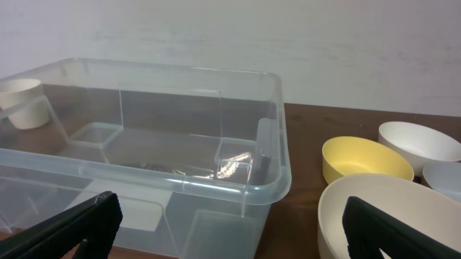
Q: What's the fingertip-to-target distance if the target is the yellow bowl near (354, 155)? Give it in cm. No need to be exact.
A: 36 centimetres
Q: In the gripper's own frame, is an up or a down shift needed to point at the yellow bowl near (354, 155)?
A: down
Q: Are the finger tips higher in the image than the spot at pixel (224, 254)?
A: yes
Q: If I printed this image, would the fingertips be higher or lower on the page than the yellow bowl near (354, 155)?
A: lower
